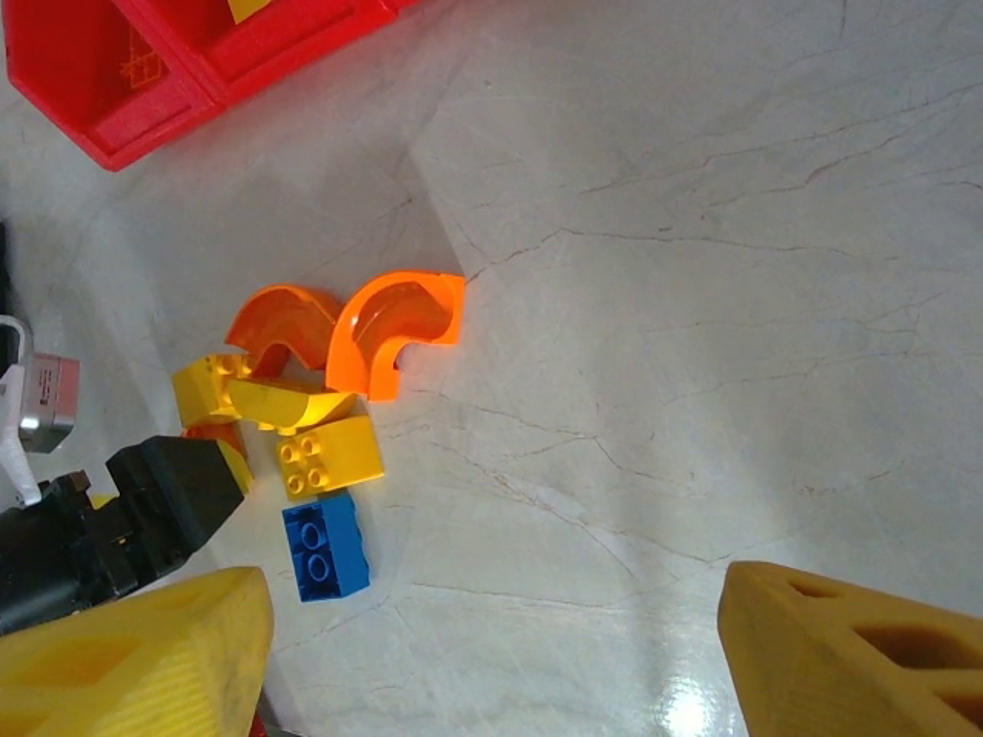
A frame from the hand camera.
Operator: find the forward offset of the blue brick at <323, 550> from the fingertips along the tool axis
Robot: 6 inches in the pointing direction.
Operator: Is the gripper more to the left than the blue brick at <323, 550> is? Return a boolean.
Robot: false
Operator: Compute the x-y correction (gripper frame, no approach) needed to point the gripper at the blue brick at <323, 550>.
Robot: You'd move 3 inches left and 6 inches down.
